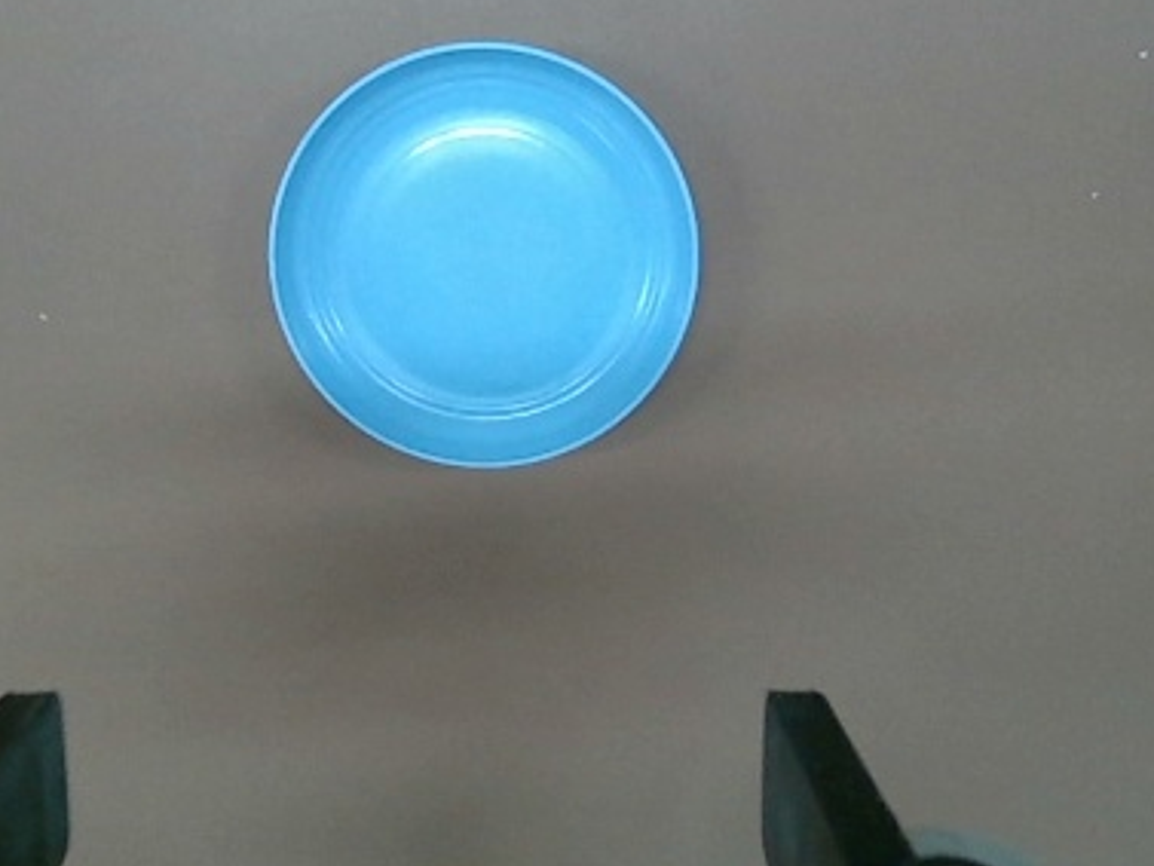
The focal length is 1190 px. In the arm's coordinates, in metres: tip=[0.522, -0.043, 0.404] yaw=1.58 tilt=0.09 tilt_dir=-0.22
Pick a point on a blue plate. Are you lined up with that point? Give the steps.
Blue plate: pixel (488, 240)
Where the gripper would land: (487, 256)
Error right in the image ≈ 0.000 m
Error up in the image ≈ 0.008 m
Image right, in the arm's axes = (cos(yaw), sin(yaw)) = (cos(1.58), sin(1.58)) = (-0.009, 1.000)
Image up, in the arm's axes = (-sin(yaw), cos(yaw)) = (-1.000, -0.009)
Move = error right × image right + error up × image up = 0.000 × (-0.009, 1.000) + 0.008 × (-1.000, -0.009) = (-0.008, 0.000) m
Target = tip + move = (0.522, -0.043) + (-0.008, 0.000) = (0.514, -0.043) m
Distance to move = √((-0.008)² + 0.000²) = 0.008 m
Lined up (within 0.02 m)? 0.008 < 0.02, so yes
